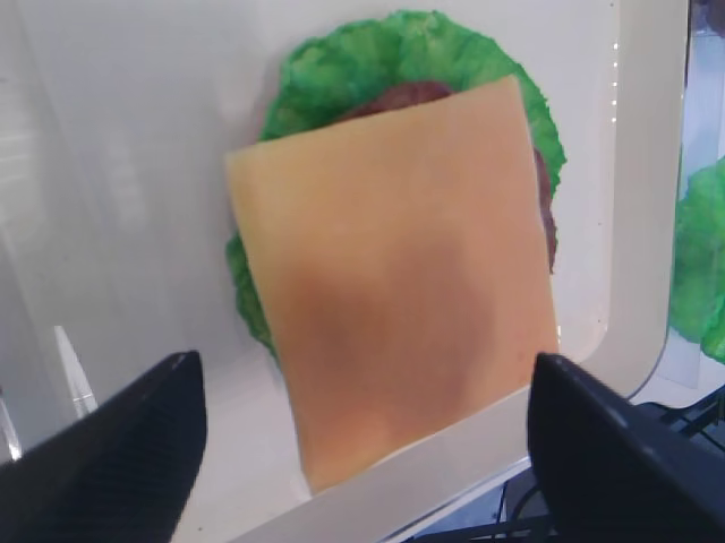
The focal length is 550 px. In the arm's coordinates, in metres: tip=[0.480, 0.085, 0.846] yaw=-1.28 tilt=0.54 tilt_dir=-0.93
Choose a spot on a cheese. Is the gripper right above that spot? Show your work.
Cheese: at (391, 284)
Going straight down, the gripper lands at: (333, 349)
Gap right in the image ≈ 0.015 m
Gap up in the image ≈ 0.014 m
Image right, in the arm's axes = (cos(yaw), sin(yaw)) = (cos(-1.28), sin(-1.28)) = (0.287, -0.958)
Image up, in the arm's axes = (-sin(yaw), cos(yaw)) = (0.958, 0.287)
Move = gap right × image right + gap up × image up = 0.015 × (0.287, -0.958) + 0.014 × (0.958, 0.287) = (0.018, -0.010) m
Target = tip + move = (0.480, 0.085) + (0.018, -0.010) = (0.498, 0.075) m
Distance to move = √(0.018² + (-0.010)²) = 0.021 m
Lined up (within 0.02 m)? 0.021 ≥ 0.02, so no
